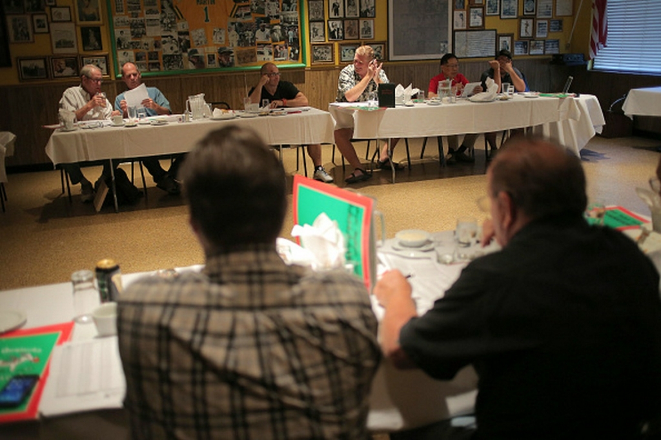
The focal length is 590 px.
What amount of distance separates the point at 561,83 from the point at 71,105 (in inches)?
285

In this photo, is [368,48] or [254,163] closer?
[254,163]

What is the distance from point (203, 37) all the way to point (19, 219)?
3623mm

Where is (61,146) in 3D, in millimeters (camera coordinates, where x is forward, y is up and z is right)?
(4902, 611, -2228)

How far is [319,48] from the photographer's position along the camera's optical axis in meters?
8.26

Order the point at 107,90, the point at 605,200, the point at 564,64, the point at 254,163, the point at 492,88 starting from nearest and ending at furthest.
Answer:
the point at 254,163 → the point at 605,200 → the point at 492,88 → the point at 107,90 → the point at 564,64

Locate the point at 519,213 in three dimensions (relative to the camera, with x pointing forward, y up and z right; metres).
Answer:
(1.26, 0.01, 0.40)

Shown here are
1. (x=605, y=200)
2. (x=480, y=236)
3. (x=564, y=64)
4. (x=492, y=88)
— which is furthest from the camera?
(x=564, y=64)

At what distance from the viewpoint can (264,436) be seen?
1.03 meters

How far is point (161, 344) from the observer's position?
3.36 feet

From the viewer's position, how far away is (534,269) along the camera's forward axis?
116cm

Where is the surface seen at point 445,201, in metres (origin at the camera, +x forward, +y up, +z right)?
(5.18, 0.16, 1.01)

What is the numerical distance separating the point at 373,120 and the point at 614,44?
16.9ft

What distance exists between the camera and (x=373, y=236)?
170 cm

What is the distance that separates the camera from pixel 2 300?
5.99ft

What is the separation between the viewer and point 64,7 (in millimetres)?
7172

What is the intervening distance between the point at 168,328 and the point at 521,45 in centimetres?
922

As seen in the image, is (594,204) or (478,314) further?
(594,204)

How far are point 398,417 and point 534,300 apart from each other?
0.51 meters

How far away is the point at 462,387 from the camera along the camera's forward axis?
1.55 metres

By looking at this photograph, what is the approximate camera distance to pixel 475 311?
115cm

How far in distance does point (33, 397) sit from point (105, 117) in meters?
4.88
